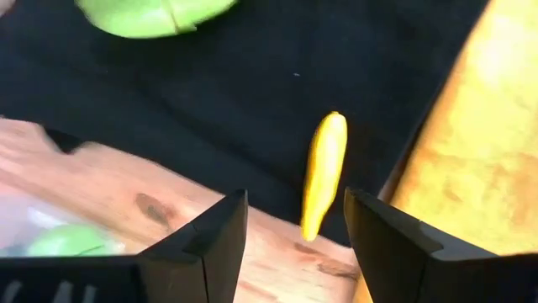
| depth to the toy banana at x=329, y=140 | 0.136m |
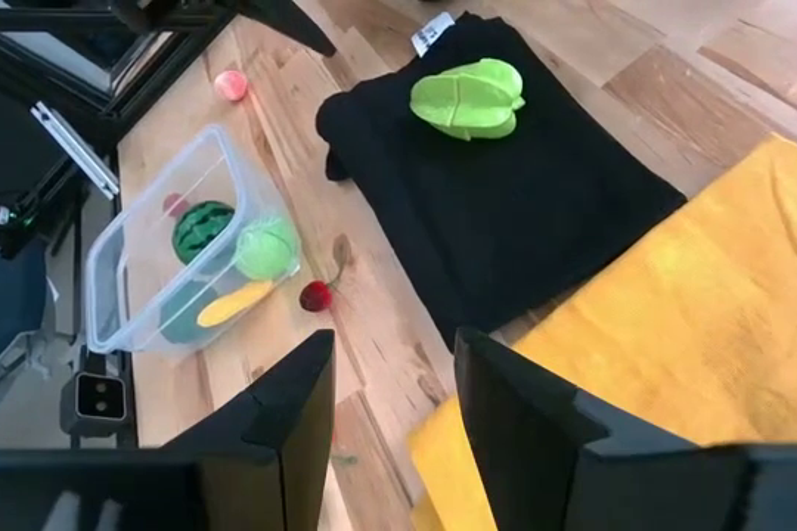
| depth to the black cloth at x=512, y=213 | 0.279m |
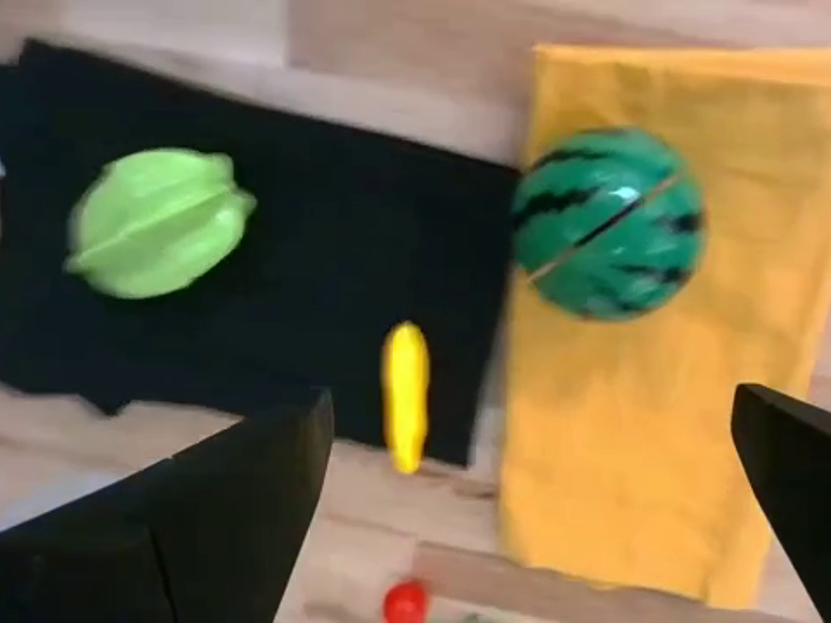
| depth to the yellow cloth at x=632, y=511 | 0.260m |
